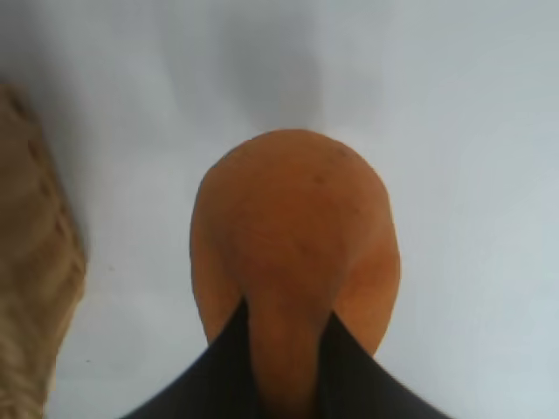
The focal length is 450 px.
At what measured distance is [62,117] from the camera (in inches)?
9.42

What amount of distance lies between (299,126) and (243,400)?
17.0 centimetres

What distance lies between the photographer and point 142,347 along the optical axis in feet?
0.907

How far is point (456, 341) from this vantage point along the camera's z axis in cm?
24.0

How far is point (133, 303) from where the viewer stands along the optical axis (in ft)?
0.884

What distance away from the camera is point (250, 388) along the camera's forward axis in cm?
7.2

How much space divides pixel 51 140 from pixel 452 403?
0.858 feet

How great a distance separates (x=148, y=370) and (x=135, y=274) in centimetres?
6.4

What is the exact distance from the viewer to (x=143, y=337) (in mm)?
275

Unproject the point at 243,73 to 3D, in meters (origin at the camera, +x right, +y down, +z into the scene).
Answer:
(-0.019, -0.062, 0.220)

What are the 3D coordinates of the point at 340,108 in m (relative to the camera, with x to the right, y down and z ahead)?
(0.028, -0.044, 0.218)

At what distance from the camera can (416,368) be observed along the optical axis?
0.249 metres

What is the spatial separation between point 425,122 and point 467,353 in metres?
0.126

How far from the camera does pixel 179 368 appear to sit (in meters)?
0.275

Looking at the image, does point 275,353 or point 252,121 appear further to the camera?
point 252,121

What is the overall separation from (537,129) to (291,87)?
0.376 feet

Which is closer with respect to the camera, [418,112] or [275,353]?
[275,353]

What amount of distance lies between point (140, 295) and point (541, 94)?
235mm

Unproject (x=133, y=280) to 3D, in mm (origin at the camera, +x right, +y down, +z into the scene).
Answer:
(-88, 48, 265)

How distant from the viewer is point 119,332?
27.5 centimetres
